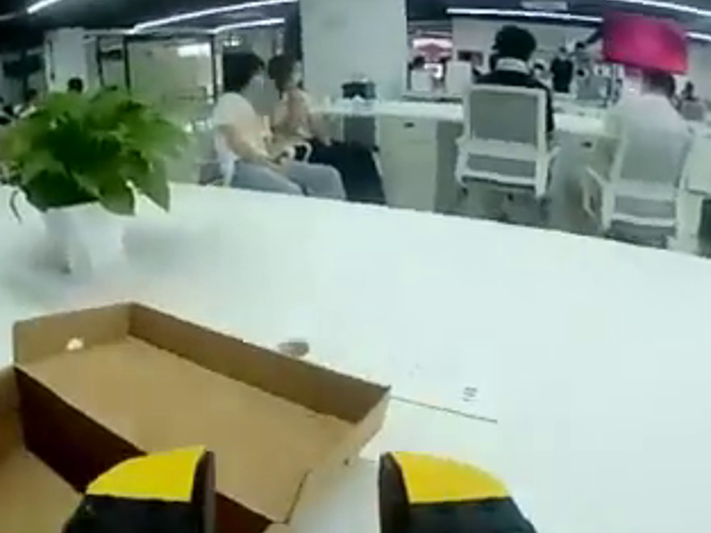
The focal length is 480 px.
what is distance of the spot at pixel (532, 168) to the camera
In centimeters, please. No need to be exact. It's 238 centimeters away.
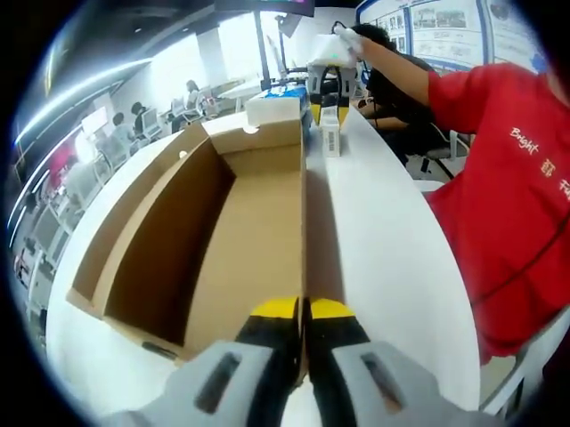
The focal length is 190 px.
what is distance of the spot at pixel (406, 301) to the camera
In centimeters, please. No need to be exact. It's 15 centimeters away.
